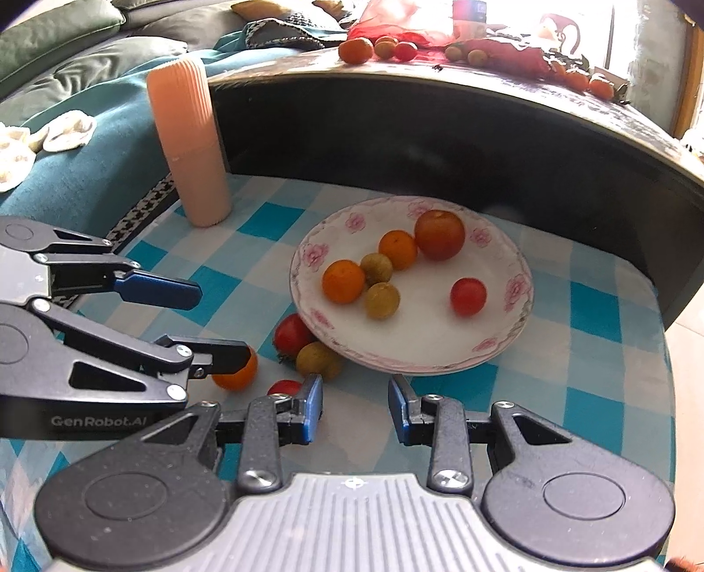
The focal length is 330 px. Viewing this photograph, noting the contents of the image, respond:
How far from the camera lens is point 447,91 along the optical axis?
222 mm

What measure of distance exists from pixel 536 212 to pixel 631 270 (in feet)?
0.415

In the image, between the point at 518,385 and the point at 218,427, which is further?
the point at 518,385

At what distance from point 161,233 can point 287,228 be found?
158 millimetres

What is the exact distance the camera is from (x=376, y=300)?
0.227m

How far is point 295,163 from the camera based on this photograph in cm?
36.0

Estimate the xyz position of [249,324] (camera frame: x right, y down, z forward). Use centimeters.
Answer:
(-8.2, 1.4, 25.0)

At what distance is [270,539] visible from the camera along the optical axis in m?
0.041

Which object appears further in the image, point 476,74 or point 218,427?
point 476,74

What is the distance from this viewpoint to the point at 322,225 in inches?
10.67

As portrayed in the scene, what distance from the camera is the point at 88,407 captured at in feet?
0.208

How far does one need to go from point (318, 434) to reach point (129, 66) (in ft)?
3.099

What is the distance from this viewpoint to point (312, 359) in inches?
7.98

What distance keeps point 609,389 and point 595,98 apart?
438 mm

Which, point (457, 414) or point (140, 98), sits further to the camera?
point (140, 98)

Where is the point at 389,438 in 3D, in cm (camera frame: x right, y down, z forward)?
(2.2, 8.1, 18.8)

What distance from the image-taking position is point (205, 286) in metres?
0.278

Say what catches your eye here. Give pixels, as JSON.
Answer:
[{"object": "red bag", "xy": [395, 22]}]
